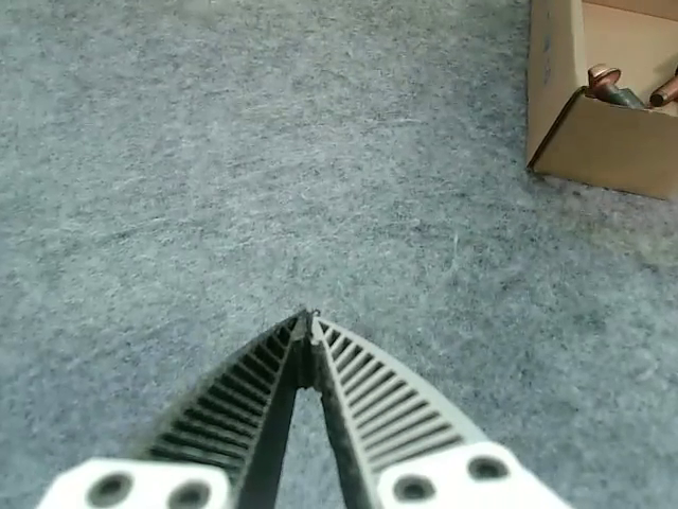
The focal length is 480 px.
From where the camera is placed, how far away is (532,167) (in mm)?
230

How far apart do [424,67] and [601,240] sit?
130 mm

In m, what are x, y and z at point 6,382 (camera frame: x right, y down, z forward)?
(-0.118, 0.046, 0.169)

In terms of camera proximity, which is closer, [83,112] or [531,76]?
[83,112]

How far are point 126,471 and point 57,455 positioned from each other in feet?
0.356

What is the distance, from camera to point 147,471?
2.94 inches

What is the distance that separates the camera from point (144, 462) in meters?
0.077

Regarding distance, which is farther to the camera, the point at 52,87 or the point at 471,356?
the point at 52,87

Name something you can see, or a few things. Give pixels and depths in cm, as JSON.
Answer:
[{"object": "grey bench", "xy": [212, 159], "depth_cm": 22.4}]

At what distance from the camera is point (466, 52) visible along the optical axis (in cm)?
27.4

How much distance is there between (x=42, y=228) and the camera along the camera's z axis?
0.201 metres

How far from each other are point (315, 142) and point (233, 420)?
166 mm

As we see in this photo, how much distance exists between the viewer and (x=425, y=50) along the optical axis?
27.3 cm

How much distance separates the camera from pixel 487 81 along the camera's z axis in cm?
26.3

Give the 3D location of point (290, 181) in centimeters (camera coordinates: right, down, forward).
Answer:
(-2.3, -3.3, 22.0)

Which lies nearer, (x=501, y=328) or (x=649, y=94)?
(x=501, y=328)

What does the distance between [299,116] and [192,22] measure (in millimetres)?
95

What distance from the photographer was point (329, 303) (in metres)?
0.191
